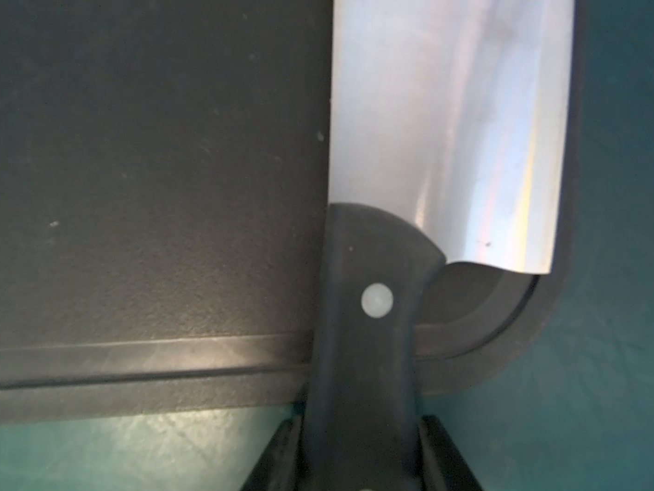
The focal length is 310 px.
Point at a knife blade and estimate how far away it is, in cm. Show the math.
Position in the image: (447, 121)
Opposite edges: (330, 129), (564, 137)
Size in the image = sqrt((564 - 330)^2 + (137 - 129)^2) = 234 px
Real size ≈ 6.8 cm
Distance = focal length * real size / size in the image = 310 * 6.8 / 234 = 9.0 cm
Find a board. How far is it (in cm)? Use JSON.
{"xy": [97, 193], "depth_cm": 8.6}
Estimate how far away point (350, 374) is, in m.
0.08
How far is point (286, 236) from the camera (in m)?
0.09
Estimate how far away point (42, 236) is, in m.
0.09
